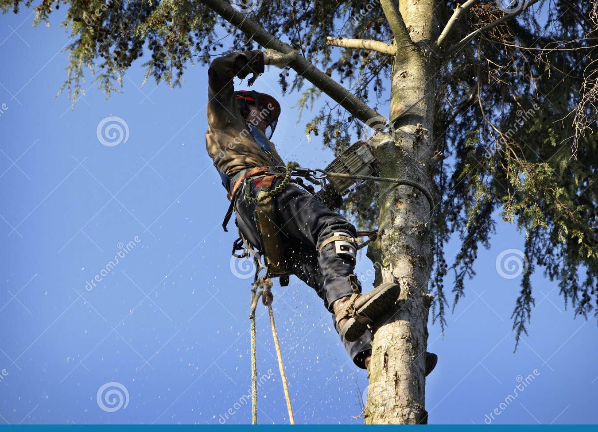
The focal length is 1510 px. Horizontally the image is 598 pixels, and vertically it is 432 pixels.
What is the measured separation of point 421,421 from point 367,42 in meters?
4.34

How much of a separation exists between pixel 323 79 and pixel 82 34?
3.27m

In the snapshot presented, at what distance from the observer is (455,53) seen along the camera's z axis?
1140cm

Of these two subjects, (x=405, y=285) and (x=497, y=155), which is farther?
(x=497, y=155)

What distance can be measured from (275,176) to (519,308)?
4.19 metres

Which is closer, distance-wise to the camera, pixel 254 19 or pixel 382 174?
pixel 382 174

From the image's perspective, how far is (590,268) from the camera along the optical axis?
11.5 metres

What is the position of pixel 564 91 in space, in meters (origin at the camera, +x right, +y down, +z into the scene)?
(2.02, -0.95, 11.45)

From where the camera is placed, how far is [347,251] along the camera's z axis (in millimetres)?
7116

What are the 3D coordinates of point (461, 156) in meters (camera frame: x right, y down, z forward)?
(1.33, -0.49, 12.28)

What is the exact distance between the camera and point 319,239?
7.36 m

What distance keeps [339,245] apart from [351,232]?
24cm

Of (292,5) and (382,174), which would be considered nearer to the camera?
(382,174)

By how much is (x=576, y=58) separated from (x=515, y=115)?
2.10 ft

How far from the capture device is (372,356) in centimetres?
656

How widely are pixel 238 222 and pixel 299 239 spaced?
732 mm

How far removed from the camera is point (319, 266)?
7380 mm

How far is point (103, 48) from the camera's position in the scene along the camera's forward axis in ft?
37.0

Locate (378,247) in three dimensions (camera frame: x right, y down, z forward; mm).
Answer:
(390, 155, 7349)

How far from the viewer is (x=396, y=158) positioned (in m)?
7.90

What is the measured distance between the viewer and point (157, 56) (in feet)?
37.6
